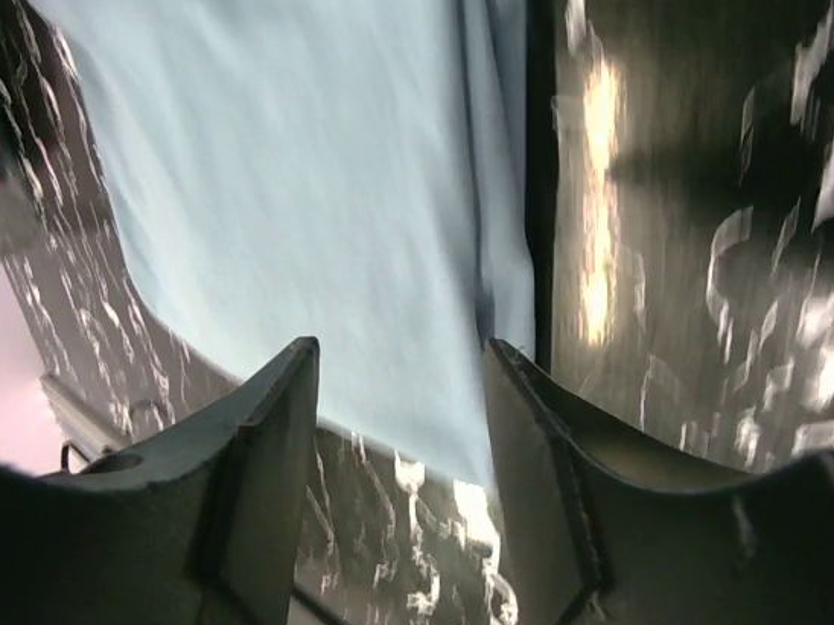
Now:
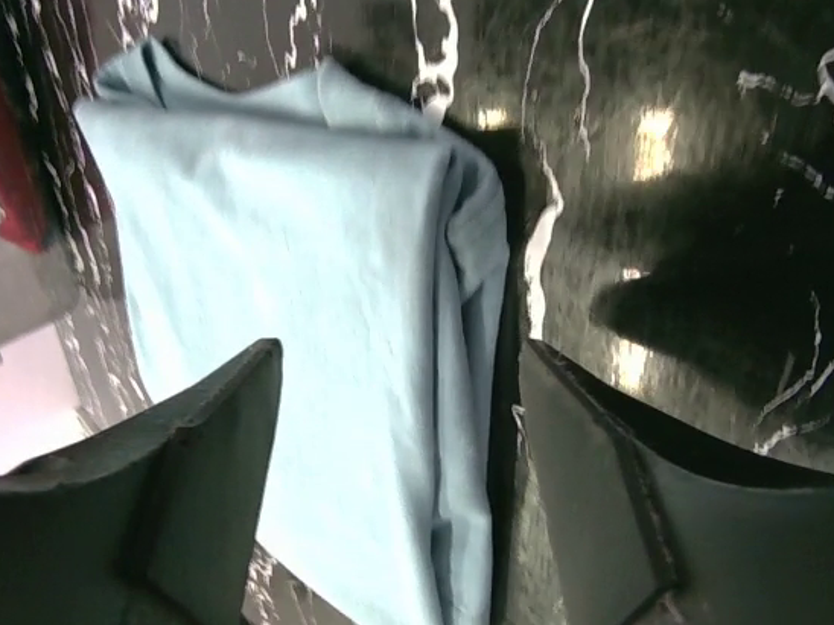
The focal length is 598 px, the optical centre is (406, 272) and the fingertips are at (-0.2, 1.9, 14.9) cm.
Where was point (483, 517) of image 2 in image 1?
[525, 270]
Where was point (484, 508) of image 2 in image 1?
[525, 257]
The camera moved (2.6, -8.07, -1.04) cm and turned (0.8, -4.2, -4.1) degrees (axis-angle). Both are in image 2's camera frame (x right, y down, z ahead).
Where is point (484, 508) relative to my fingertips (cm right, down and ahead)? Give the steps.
Match in image 1: (525, 257)
Lens distortion: small
Without the rotation = (525, 257) rotated by (-0.8, 4.2, 4.1) degrees = (572, 275)
Shift in y = 275 - 508 = -233 px
Pixels from centre = 275 - 272 = 3 px
Depth = (focal length * move down - pixels from centre * move ahead) / shift = (598 * (-8.07) - 3 * (-1.04)) / (-233) = (-4825.86 - (-3.12)) / (-233) = -4822.74 / (-233) = 20.7 cm
Right of the camera = (x - centre x) * depth / focal length = (484 - 406) * 20.7 / 598 = 2.7 cm
Down from the camera = (y - centre y) * depth / focal length = (508 - 272) * 20.7 / 598 = 8.2 cm
From the fingertips = (right, down, depth) - fingertips = (2.7, 8.2, 20.7) - (-0.2, 1.9, 14.9) = (2.9, 6.3, 5.8) cm
Between the fingers? no
